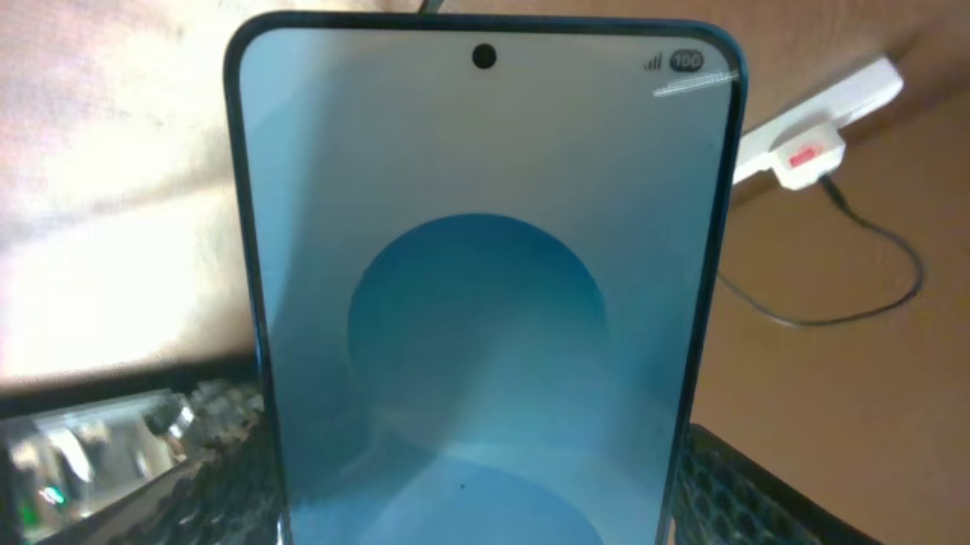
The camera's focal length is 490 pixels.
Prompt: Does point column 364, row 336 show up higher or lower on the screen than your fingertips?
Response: higher

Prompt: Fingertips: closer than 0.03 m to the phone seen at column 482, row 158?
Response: no

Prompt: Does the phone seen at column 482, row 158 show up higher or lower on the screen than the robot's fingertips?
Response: higher

